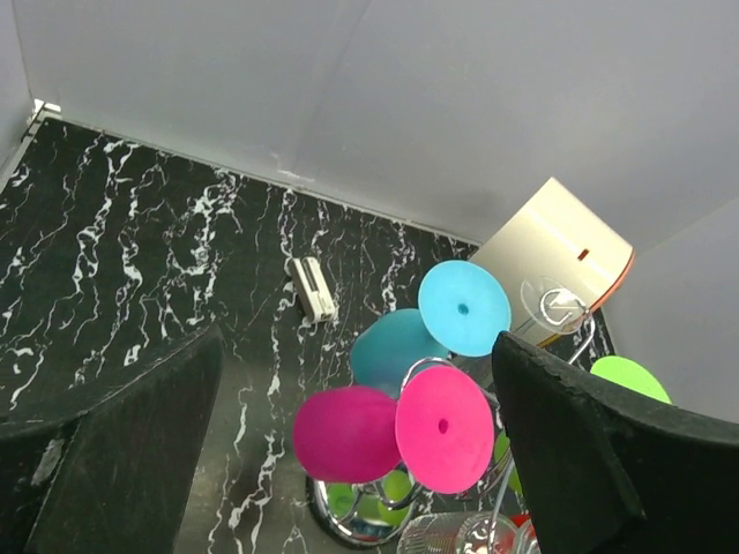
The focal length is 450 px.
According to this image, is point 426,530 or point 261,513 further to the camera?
point 261,513

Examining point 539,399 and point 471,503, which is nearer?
point 539,399

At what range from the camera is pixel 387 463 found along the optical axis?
33.1 cm

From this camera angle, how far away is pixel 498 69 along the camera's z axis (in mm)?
655

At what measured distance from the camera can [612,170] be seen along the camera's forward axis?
2.667 ft

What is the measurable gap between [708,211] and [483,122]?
0.538 metres

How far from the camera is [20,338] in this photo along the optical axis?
0.500m

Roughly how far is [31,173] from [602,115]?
2.790ft

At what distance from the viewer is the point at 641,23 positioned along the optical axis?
0.603 meters

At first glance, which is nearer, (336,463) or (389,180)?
(336,463)

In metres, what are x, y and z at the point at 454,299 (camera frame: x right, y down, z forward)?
(0.069, 0.014, 0.334)

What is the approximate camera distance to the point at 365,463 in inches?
13.03

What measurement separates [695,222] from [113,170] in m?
1.080

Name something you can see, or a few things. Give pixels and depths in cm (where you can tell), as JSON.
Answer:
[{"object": "pink glass", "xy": [388, 428]}, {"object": "small white clip", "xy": [312, 289], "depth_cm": 67.0}]

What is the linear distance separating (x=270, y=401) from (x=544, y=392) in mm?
521

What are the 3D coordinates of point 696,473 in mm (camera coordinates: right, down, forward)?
(44, 25, 58)

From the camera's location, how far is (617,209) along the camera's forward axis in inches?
35.28

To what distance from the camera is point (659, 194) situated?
0.861 meters
